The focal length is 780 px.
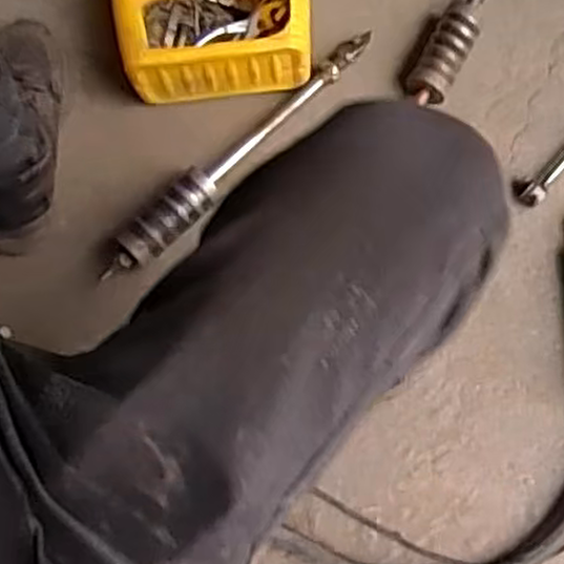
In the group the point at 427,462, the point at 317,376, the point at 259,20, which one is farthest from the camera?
the point at 259,20

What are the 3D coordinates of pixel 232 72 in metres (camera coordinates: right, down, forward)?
(-0.052, -0.225, 0.841)

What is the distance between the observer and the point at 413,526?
2.621 feet

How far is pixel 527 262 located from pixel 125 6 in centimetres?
50.6

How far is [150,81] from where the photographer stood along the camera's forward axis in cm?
84.7

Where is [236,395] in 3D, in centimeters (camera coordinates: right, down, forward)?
(-2.1, 5.3, 36.6)

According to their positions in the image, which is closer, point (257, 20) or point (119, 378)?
point (119, 378)

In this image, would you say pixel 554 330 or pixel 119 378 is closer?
pixel 119 378

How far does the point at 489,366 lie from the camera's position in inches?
32.55

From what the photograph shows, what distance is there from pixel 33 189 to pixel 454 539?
0.556 meters

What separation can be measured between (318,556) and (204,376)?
1.534ft

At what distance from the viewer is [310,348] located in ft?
1.196

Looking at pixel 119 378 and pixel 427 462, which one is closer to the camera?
pixel 119 378

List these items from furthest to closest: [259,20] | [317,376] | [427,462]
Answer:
[259,20] > [427,462] > [317,376]

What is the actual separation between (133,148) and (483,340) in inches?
17.67

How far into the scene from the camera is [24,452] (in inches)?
17.07

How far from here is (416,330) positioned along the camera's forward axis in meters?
0.377

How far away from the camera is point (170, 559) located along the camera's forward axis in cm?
37.9

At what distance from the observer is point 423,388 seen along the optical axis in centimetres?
82.6

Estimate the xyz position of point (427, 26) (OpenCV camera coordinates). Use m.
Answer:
(0.171, -0.298, 0.897)

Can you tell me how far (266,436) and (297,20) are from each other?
0.553 m

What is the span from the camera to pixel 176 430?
37.7cm

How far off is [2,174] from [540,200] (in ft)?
1.823
